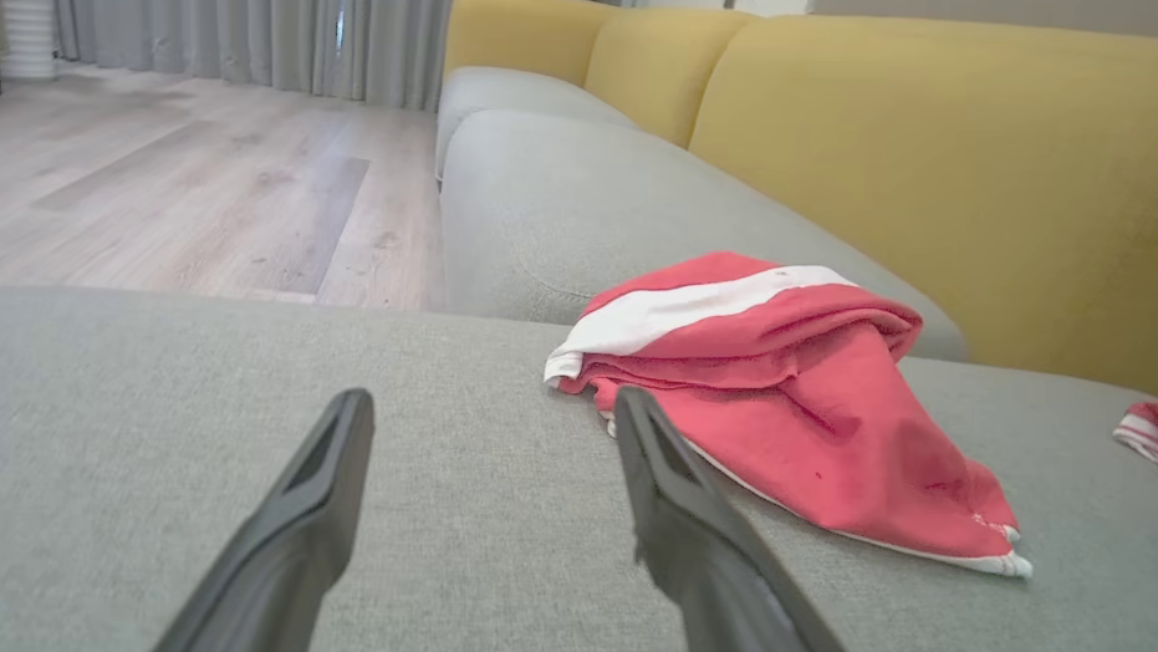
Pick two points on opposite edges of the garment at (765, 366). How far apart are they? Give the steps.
True size ≈ 21.2 cm
Edge pixels: (614, 289), (999, 486)
Size in the image = sqrt((999 - 614)^2 + (486 - 289)^2) = 432 px
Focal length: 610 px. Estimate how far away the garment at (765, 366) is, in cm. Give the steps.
Distance from the camera = focal length * true size / size in the image = 610 * 21.2 / 432 = 29.9 cm
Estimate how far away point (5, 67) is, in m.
2.439
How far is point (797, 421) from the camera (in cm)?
29.3
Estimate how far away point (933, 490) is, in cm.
27.6
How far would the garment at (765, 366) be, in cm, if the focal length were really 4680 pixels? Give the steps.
Distance from the camera = focal length * true size / size in the image = 4680 * 21.2 / 432 = 229.7 cm
